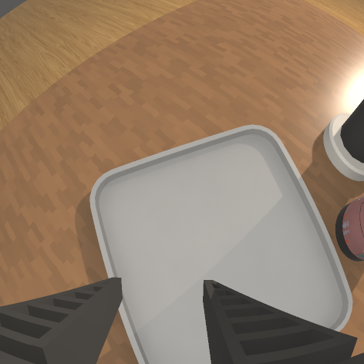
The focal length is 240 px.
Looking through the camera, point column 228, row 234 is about 8.7 inches away.
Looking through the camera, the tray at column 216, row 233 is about 8.8 inches away.
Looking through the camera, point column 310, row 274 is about 7.9 inches away.
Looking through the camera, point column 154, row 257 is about 8.5 inches away.
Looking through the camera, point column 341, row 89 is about 11.5 inches away.
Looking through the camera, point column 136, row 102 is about 11.5 inches away.
